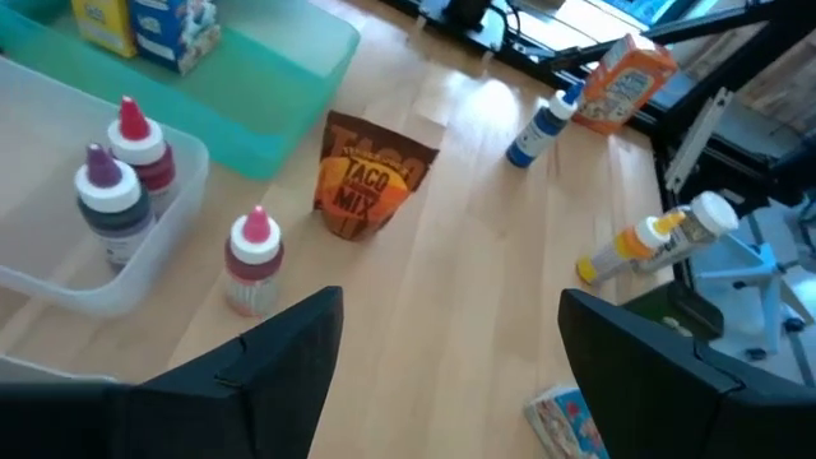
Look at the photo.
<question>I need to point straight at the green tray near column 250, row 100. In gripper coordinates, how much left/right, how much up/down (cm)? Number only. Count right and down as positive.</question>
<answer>-17.1, -4.1</answer>
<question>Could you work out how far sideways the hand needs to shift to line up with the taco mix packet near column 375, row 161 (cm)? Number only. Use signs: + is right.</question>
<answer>-3.7</answer>
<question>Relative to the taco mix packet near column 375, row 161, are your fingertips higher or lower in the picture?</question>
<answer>Lower.</answer>
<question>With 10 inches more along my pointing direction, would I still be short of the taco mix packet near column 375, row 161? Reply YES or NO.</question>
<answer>NO.</answer>
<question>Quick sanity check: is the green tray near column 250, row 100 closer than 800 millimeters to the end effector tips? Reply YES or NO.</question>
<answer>YES.</answer>
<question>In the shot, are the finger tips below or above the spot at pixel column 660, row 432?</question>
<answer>Above.</answer>
